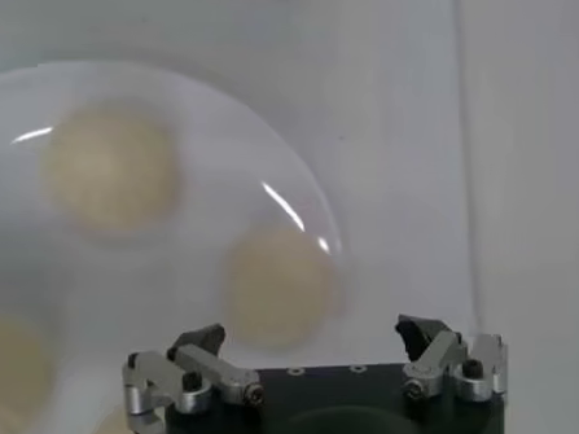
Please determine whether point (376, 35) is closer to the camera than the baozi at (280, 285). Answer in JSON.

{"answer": false}

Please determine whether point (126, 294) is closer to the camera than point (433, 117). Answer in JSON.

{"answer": true}

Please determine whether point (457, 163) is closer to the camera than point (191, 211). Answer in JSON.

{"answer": false}

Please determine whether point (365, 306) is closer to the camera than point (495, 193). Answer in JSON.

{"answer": true}

